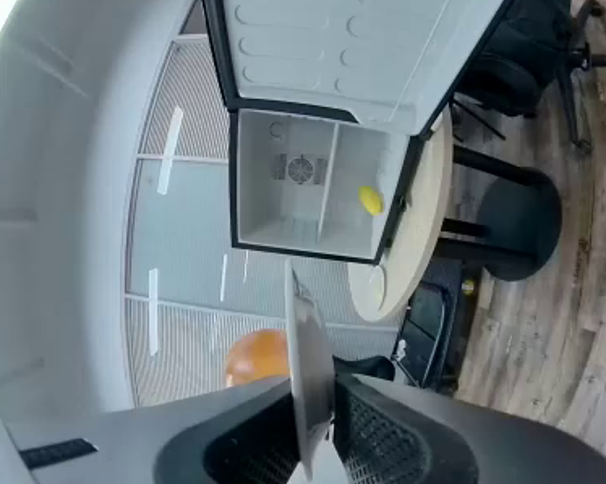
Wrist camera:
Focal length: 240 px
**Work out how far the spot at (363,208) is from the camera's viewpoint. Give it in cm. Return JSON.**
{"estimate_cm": 83.1}

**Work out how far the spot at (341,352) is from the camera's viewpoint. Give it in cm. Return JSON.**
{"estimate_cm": 169.0}

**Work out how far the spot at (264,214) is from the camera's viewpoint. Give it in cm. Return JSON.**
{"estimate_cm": 83.6}

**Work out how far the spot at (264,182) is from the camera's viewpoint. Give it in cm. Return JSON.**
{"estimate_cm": 81.8}

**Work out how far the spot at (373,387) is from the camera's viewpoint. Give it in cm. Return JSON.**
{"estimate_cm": 8.9}

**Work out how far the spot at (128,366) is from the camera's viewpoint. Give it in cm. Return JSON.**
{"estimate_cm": 172.4}

